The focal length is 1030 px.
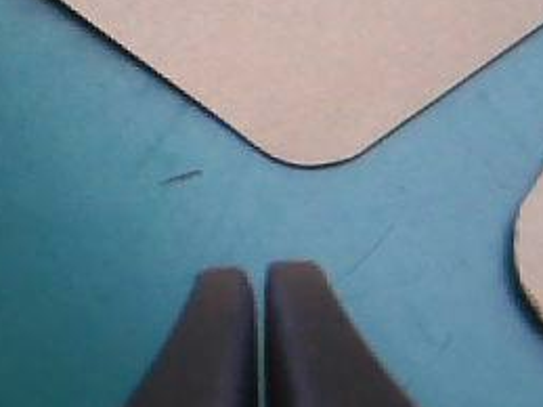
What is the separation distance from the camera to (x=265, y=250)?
0.758 feet

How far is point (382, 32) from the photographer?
0.783 feet

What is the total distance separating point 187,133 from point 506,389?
3.44 inches

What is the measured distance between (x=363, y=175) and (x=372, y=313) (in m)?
0.03

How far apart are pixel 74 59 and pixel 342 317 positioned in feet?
0.51

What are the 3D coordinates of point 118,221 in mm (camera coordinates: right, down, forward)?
(-34, 4, 234)

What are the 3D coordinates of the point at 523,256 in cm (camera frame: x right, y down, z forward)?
(5.4, 1.1, 22.8)

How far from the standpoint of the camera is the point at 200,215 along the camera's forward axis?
23.3cm

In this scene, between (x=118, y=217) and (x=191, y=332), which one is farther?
(x=118, y=217)

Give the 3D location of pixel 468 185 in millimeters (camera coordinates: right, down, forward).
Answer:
(43, -4, 231)

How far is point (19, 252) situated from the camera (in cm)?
23.3

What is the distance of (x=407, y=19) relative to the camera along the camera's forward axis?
0.24 m

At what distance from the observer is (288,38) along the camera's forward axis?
0.24 meters

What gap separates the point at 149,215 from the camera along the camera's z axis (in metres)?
0.23

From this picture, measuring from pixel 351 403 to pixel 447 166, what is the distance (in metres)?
0.15

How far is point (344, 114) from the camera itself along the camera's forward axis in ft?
0.77

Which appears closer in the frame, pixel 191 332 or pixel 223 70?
pixel 191 332

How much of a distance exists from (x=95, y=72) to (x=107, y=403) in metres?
0.07

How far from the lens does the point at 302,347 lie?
0.10m
